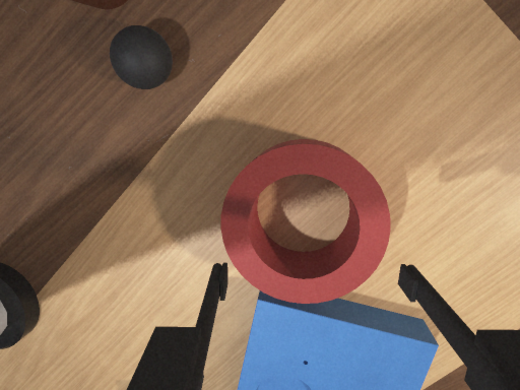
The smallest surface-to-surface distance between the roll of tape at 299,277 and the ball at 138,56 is 0.09 meters.
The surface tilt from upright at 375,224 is 90 deg.
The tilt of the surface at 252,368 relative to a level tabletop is 0 deg.
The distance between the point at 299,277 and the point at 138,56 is 0.19 meters.
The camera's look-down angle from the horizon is 74 deg.
